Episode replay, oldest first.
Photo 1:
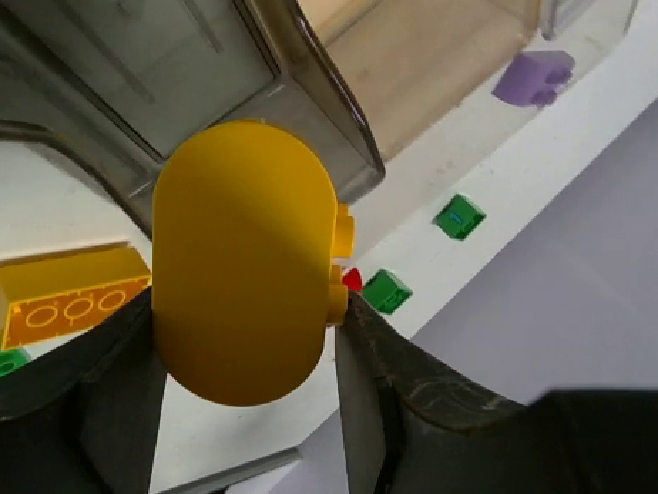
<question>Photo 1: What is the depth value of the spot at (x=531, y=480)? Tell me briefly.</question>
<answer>Depth: 1.7 in.</answer>
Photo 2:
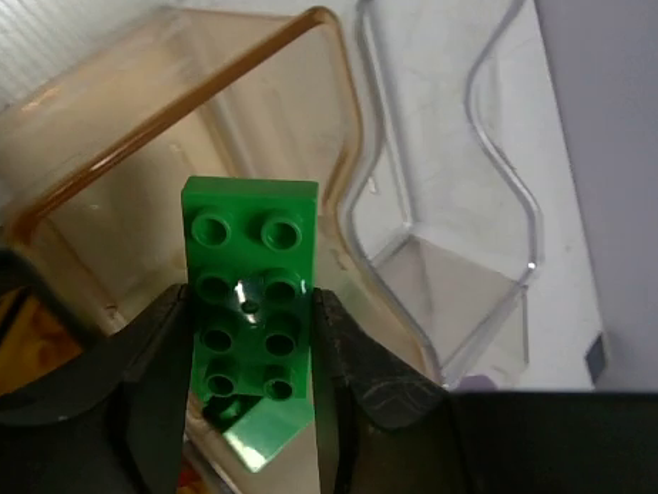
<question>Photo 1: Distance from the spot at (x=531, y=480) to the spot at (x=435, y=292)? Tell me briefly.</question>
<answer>Somewhere around 25.3 in.</answer>
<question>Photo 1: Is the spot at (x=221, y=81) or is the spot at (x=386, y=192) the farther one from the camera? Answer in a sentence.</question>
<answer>It would be the spot at (x=386, y=192).</answer>
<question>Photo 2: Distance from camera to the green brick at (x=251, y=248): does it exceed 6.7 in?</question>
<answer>nope</answer>
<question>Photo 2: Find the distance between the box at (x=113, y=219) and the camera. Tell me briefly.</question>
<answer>Close to 6.7 in.</answer>
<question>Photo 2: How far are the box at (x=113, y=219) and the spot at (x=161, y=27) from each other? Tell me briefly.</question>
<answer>Roughly 2.4 in in a straight line.</answer>
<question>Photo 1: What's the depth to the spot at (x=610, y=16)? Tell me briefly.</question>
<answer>11.1 in from the camera.</answer>
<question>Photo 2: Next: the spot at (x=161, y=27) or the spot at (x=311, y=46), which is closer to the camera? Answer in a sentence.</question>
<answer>The nearer one is the spot at (x=161, y=27).</answer>
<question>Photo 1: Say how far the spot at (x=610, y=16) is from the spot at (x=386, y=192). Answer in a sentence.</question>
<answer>The distance is about 5.4 in.</answer>
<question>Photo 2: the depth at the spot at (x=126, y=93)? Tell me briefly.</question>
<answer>Depth: 6.2 in.</answer>
